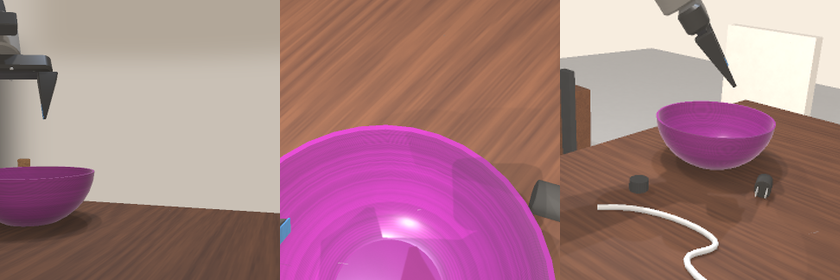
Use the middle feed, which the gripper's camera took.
lateral offset of the charger located at (558, 202) from the gripper fingers? -> Maybe 7.9 centimetres to the right.
The charger located at (558, 202): how far in front of the fingers, along the direction the hand points? -> 12.2 centimetres ahead.
